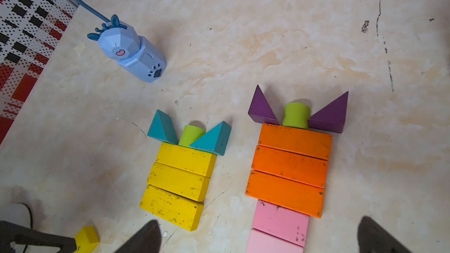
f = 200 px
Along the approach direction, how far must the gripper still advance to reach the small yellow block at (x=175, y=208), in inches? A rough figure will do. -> 5 inches
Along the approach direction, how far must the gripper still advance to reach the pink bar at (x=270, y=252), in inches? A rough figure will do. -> 3 inches
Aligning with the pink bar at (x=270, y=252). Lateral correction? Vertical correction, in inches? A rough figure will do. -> Right by 1 inch, down by 5 inches
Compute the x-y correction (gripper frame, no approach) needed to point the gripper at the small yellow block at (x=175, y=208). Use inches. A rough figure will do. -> Left by 4 inches; down by 5 inches
